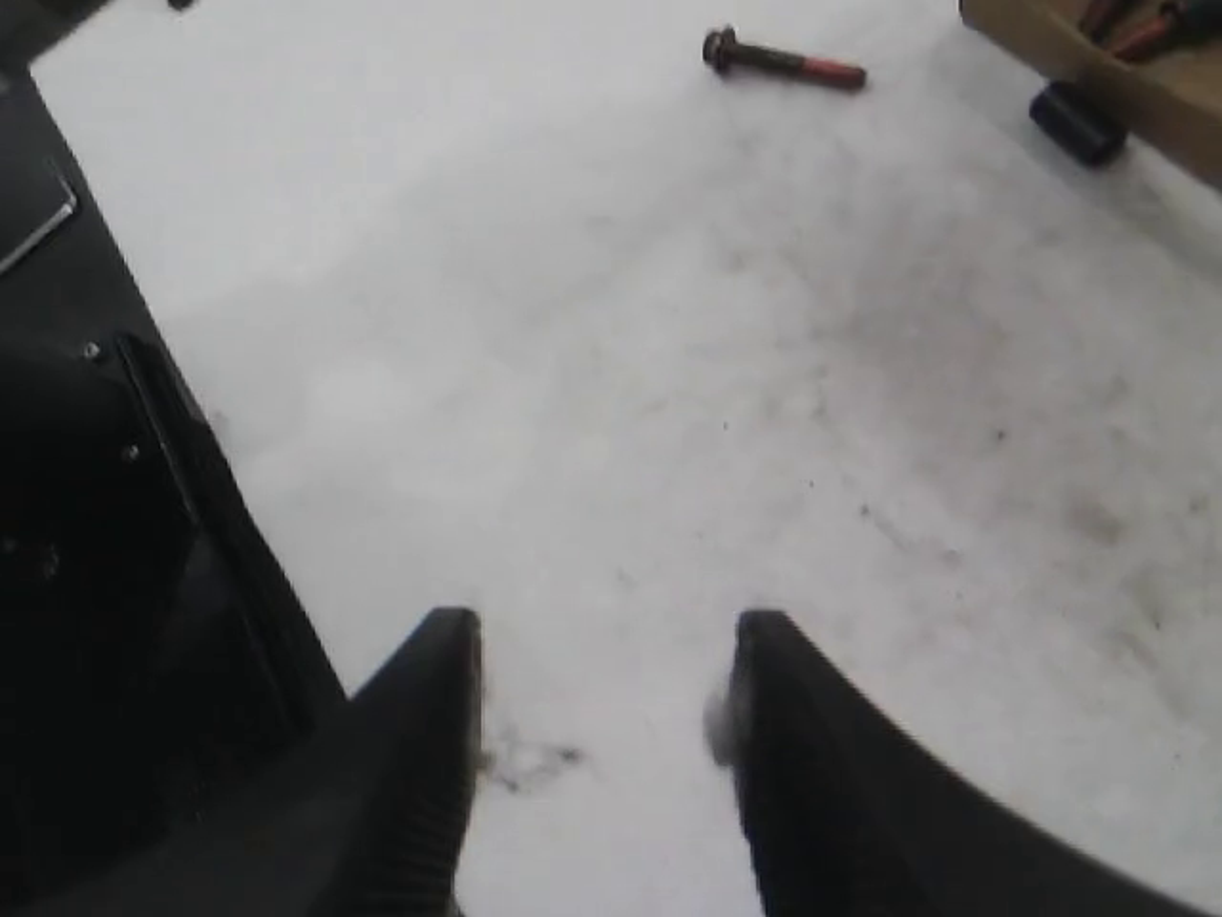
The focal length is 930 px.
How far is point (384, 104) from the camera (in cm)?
49.6
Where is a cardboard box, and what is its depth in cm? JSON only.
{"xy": [1169, 96], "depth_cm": 32.2}
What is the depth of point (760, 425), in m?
0.358
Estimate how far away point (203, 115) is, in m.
0.540
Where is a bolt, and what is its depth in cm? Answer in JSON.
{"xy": [728, 52], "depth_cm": 42.5}
